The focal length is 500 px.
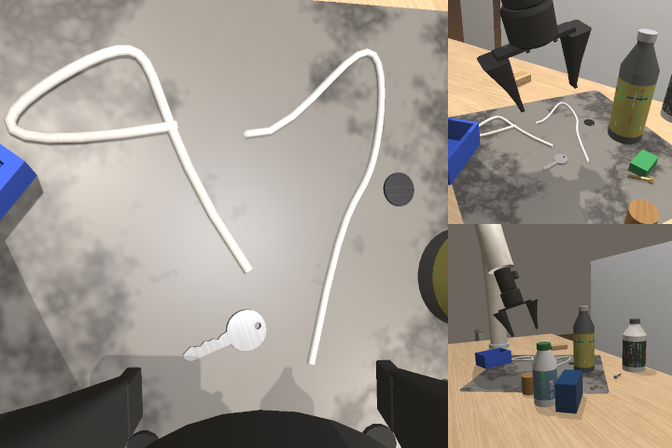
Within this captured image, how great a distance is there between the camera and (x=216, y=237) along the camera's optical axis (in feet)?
0.920

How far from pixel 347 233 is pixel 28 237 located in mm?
179

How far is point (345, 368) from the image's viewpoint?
294mm

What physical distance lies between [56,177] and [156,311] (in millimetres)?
87

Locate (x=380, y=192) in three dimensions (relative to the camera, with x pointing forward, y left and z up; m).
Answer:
(0.306, -0.098, 0.020)

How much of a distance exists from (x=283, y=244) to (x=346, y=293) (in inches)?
1.97

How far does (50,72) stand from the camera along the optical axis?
0.265 m

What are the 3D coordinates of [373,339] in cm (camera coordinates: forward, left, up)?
(30.0, -9.1, -7.0)

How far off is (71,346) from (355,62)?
9.18 inches

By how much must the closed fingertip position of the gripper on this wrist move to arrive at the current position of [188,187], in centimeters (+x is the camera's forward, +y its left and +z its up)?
(11.9, 3.1, 7.3)

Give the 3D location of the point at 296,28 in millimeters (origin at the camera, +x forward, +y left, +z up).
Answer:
(298, -44, 118)

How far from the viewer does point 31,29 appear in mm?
263

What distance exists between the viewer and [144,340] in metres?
0.268

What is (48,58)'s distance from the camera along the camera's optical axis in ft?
0.869

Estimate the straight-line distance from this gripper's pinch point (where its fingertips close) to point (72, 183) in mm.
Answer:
157

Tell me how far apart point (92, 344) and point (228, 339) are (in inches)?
2.83

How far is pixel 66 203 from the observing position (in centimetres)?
26.3

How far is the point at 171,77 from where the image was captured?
27.9cm

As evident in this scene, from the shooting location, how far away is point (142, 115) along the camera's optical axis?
0.900 feet

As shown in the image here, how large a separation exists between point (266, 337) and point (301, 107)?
0.136 metres
